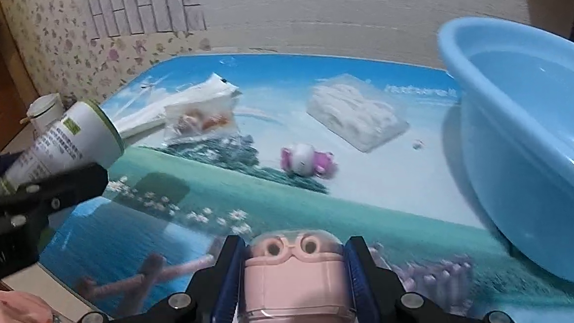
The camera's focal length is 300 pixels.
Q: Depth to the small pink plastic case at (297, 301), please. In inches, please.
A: 3.5 inches
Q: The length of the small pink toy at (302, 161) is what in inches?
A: 1.5 inches
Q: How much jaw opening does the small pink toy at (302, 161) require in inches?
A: 0.9 inches
